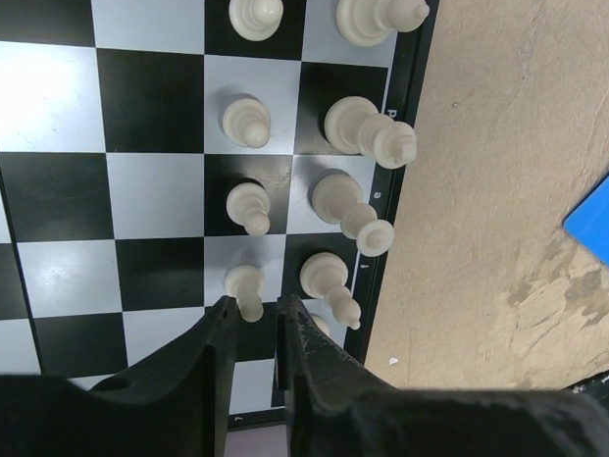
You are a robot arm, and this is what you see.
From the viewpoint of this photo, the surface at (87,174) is 0.135 m away.
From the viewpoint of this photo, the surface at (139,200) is 0.143 m away.
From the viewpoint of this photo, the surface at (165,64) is 0.128 m away.
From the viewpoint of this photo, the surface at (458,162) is 0.193 m away.
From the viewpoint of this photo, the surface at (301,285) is 0.177 m away.
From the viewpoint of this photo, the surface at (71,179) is 0.134 m away.
